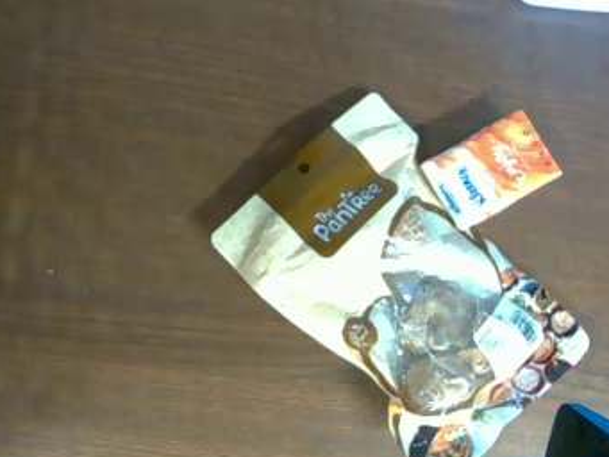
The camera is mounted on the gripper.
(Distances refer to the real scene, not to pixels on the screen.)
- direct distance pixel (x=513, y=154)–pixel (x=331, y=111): 125 mm
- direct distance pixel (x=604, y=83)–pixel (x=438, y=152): 136 mm
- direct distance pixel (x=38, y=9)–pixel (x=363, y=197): 265 mm
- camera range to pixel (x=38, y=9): 400 mm
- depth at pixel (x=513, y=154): 392 mm
